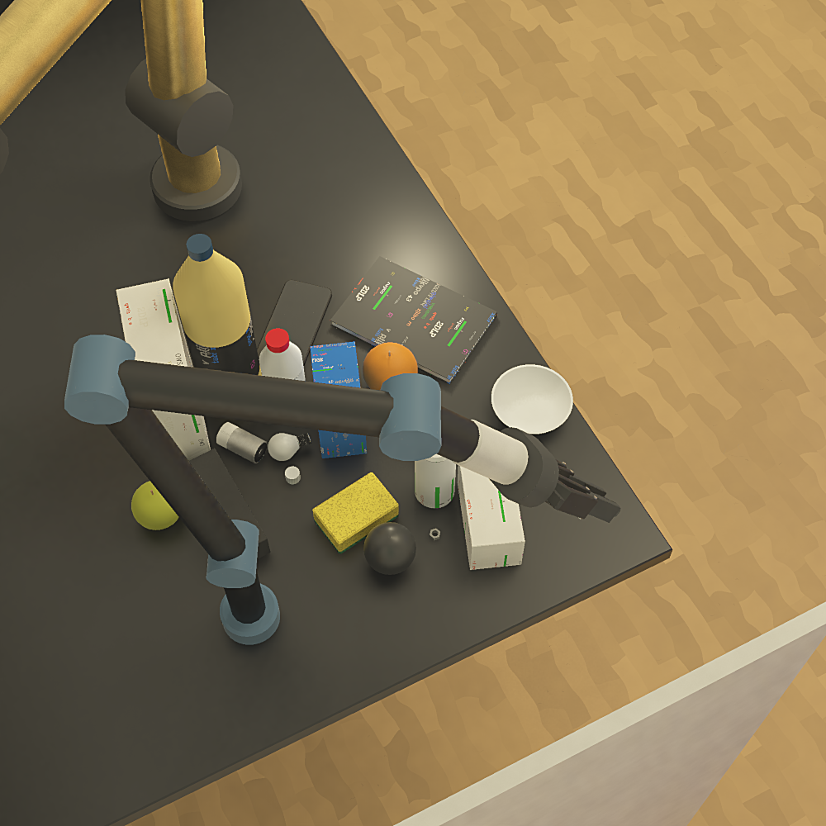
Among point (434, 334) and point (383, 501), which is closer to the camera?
point (383, 501)

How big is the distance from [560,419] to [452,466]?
21.0 centimetres

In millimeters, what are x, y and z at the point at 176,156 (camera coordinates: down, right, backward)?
(-374, -345, -1867)

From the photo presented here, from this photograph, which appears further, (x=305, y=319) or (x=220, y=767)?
(x=305, y=319)

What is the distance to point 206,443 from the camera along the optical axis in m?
1.696

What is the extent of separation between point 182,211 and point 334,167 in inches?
9.88

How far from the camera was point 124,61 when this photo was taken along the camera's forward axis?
6.985ft

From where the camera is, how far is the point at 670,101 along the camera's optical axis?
10.410ft

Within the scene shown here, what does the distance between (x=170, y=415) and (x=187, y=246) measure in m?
0.225

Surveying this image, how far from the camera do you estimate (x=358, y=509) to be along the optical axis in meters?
1.656

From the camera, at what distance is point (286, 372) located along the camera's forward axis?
167.2cm

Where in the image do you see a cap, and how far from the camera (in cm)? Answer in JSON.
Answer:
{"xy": [292, 475], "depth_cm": 170.3}

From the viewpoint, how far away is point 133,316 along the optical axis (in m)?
1.602

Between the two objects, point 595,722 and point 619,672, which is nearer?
point 595,722

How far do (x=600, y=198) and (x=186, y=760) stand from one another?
6.195ft

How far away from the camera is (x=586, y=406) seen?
2.711 metres

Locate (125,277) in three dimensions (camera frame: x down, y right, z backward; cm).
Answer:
(-20.0, -42.6, -189.4)

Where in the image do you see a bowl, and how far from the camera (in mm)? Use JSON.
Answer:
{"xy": [532, 399], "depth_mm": 1776}

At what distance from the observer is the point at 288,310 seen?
6.074ft
